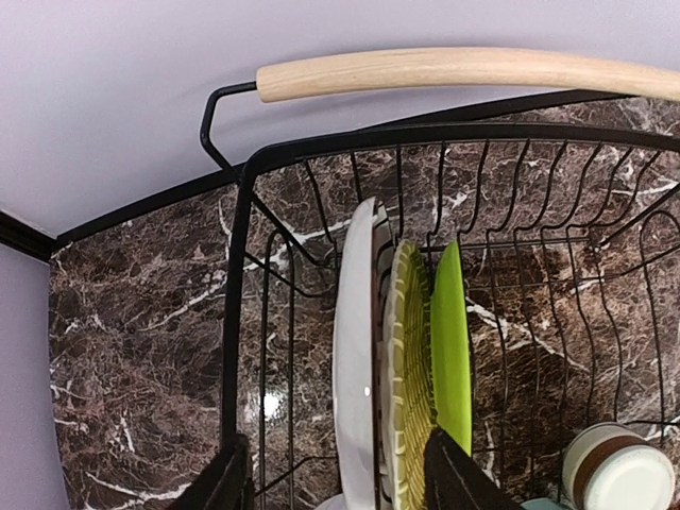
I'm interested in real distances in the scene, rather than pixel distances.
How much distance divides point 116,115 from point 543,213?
419mm

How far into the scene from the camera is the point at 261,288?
338 mm

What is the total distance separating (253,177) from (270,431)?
0.221 m

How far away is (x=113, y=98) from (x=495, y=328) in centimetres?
39.7

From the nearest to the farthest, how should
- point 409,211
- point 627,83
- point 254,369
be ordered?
point 627,83 → point 254,369 → point 409,211

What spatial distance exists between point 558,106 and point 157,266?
1.616 ft

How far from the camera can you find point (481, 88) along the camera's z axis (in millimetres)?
348

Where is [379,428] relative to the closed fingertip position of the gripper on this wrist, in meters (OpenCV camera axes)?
(0.014, 0.005, 0.023)

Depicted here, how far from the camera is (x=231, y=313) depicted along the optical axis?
0.571ft

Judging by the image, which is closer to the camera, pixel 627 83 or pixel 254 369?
pixel 627 83

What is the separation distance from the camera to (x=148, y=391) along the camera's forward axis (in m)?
0.324

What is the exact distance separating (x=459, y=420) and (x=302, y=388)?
177 millimetres

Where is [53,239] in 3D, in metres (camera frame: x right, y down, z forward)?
(-0.421, -0.025, 0.441)

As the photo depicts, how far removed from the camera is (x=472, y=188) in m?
0.333

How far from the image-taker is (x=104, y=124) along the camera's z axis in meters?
0.293

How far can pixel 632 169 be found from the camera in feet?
1.006

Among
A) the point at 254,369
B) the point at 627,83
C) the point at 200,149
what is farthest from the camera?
the point at 200,149

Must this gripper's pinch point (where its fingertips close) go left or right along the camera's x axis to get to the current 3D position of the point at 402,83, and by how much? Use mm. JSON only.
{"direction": "right", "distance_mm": 30}

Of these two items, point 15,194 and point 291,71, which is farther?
point 15,194

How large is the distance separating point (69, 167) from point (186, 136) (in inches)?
5.78

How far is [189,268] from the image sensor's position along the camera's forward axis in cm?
35.8

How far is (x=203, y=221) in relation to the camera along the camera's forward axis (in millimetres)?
373

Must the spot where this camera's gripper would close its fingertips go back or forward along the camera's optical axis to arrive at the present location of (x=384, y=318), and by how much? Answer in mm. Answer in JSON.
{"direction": "forward", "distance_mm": 49}

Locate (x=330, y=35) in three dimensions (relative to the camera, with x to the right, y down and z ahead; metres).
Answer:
(0.000, -0.184, 0.266)

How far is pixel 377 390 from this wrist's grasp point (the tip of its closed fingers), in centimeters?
2.9

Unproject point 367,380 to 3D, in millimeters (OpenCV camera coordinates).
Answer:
(11, 40, 111)

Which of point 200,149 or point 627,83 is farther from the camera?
point 200,149
